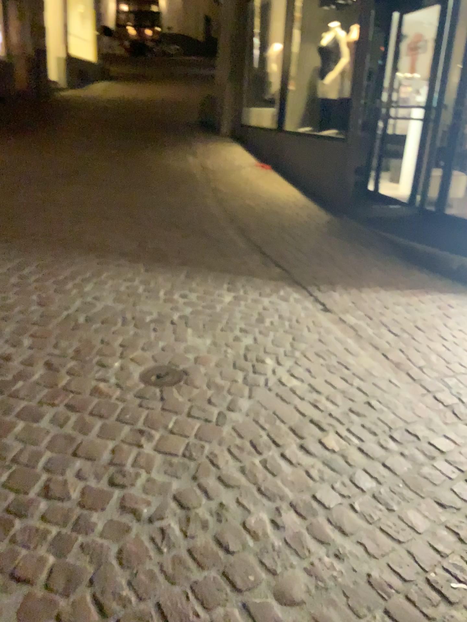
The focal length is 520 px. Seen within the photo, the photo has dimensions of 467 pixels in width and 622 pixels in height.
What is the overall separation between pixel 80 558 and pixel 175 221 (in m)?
3.44

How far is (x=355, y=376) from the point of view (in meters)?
2.59

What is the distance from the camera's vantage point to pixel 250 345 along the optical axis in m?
2.72

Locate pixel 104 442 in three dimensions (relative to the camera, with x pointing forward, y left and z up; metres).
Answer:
(1.86, 0.46, -0.49)

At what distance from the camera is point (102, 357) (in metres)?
2.38

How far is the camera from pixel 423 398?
98.3 inches

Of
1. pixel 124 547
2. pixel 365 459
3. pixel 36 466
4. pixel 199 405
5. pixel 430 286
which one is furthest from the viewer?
pixel 430 286

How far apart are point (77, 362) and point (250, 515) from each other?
1067 mm

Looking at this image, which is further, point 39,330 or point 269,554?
point 39,330

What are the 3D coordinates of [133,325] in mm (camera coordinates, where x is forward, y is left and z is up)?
(2707, 512, -111)

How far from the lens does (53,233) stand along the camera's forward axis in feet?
12.5

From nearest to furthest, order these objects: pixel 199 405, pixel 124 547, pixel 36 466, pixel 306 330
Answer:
pixel 124 547 → pixel 36 466 → pixel 199 405 → pixel 306 330

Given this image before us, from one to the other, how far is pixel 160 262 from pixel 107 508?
2.23m

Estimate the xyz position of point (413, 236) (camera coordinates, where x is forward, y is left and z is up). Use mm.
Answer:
(4723, -1634, 620)

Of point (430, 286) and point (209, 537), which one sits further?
point (430, 286)

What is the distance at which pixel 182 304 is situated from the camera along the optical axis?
3059mm

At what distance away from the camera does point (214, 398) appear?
2.22 metres

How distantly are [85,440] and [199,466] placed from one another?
418 millimetres

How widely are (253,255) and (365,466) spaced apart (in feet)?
7.67

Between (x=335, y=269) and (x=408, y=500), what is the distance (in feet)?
7.59

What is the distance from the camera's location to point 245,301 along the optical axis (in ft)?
10.6

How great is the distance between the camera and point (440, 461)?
2072 mm

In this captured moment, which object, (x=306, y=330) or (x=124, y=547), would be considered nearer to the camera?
(x=124, y=547)
